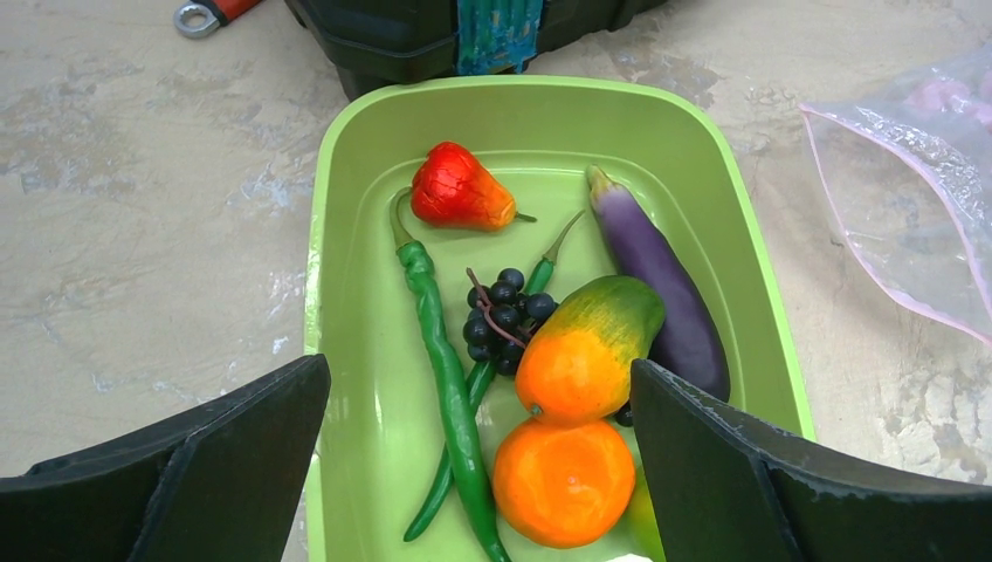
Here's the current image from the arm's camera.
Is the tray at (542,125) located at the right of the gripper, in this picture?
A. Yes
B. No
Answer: A
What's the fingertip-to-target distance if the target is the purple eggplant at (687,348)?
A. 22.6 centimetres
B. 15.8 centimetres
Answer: A
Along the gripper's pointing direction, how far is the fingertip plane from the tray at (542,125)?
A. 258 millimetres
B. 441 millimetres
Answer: A
